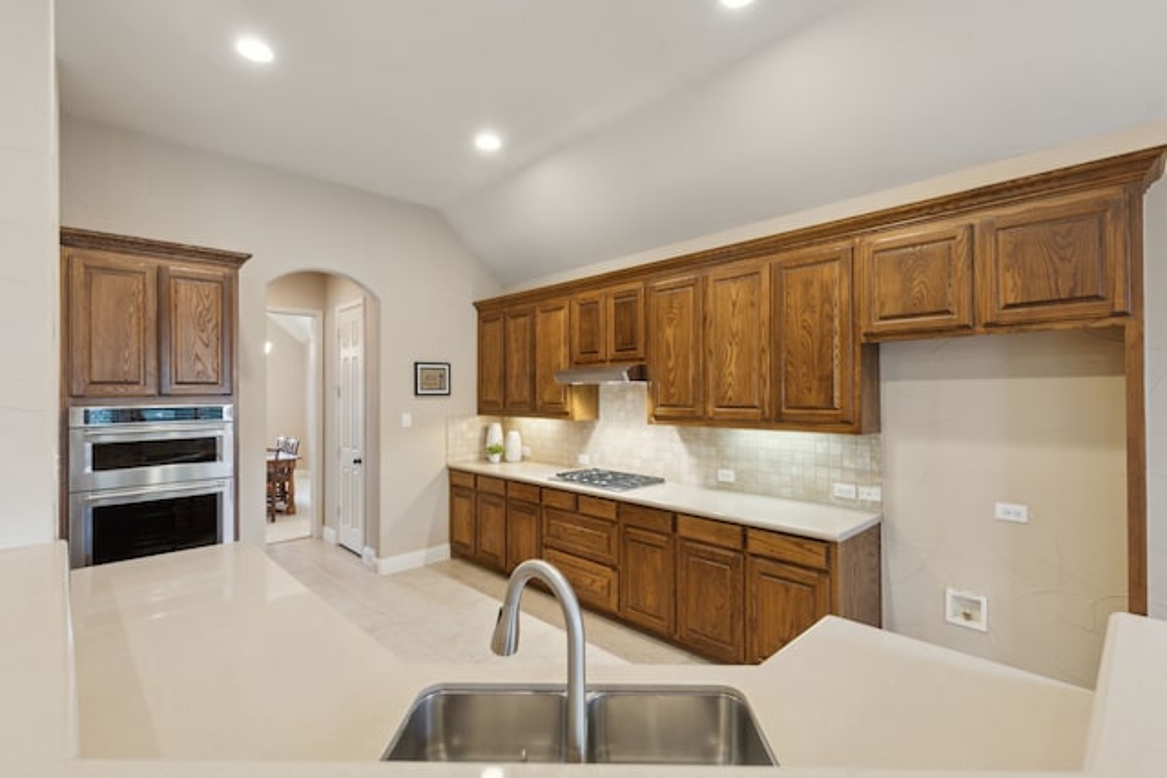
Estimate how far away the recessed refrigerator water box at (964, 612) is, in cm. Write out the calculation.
Edge pixels: (945, 590), (987, 630)
Real span: about 28.3 cm
Span in pixels = sqrt((987 - 945)^2 + (630 - 590)^2) = 58 px
Focal length: about 560 px
Distance = focal length * real span / span in pixels = 560 * 28.3 / 58 = 273.2 cm
